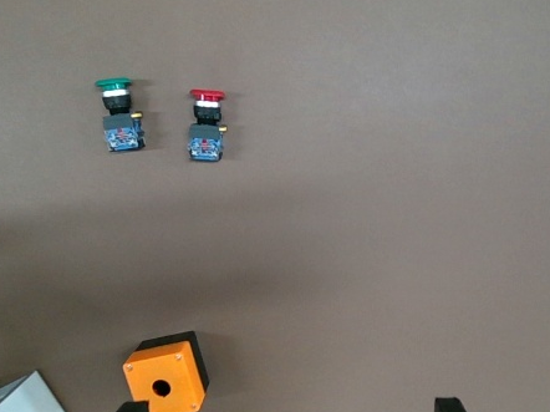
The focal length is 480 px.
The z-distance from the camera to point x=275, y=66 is 56.4 centimetres.
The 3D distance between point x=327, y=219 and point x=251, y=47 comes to 21.7 centimetres.
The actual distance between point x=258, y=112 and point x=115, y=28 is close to 18.3 centimetres.
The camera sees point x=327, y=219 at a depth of 58.7 centimetres.
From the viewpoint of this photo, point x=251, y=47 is 56.2 centimetres away.
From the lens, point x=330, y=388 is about 62.2 centimetres away.
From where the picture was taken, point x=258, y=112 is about 57.4 centimetres away.
